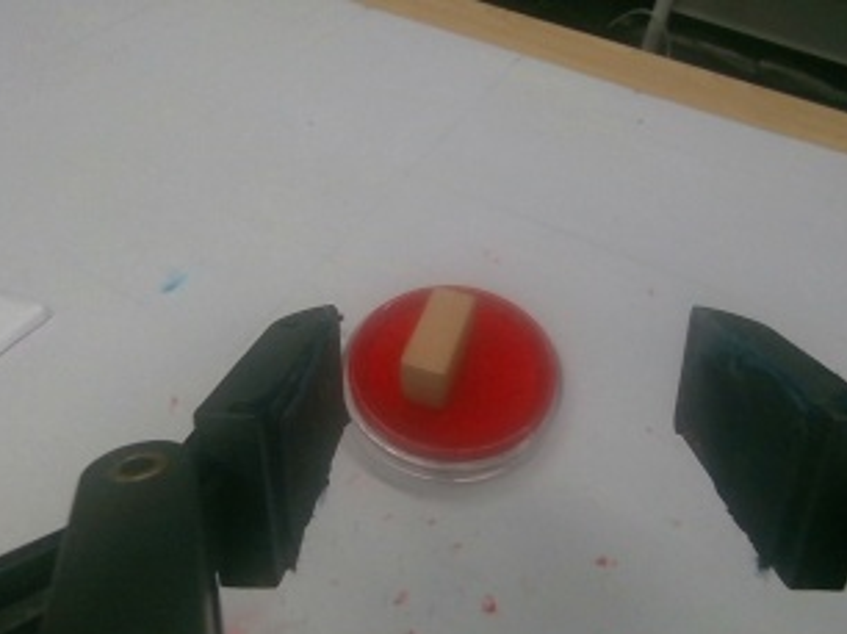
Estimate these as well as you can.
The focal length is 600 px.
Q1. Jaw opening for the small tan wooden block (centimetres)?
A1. Around 1.7 cm across.

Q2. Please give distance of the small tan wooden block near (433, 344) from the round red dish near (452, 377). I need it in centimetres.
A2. Straight line: 1.3 cm.

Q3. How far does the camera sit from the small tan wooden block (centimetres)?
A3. Maybe 19.4 cm.

